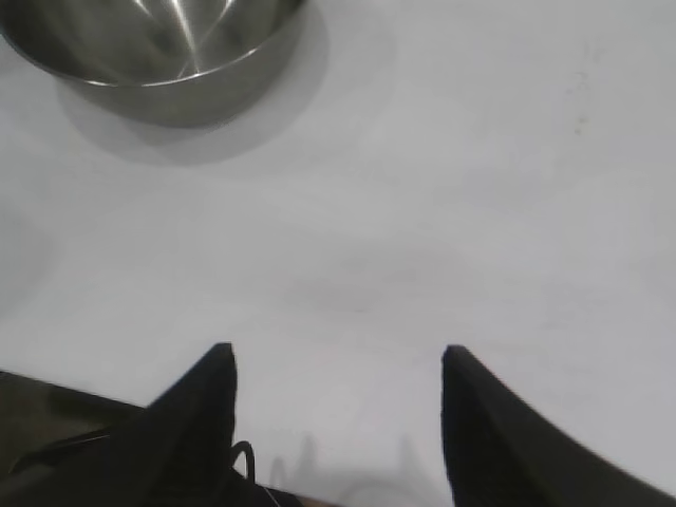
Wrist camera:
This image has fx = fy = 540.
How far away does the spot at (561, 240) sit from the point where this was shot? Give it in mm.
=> Roughly 321 millimeters from the viewpoint.
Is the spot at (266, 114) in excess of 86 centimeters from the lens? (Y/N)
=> N
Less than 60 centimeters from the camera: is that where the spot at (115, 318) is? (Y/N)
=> Y
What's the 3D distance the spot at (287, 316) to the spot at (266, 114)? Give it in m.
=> About 0.144 meters, straight-line.
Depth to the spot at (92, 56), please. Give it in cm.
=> 36.8 centimeters.
